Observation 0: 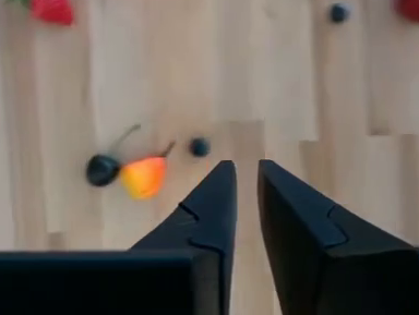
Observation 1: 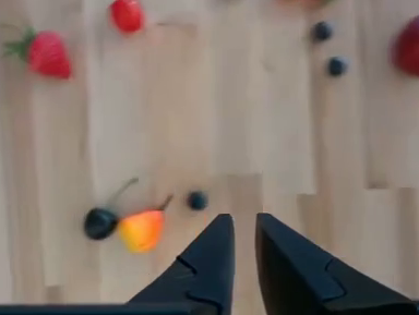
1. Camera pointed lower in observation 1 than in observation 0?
no
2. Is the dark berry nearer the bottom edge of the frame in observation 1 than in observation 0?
yes
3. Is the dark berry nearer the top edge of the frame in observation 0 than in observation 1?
yes
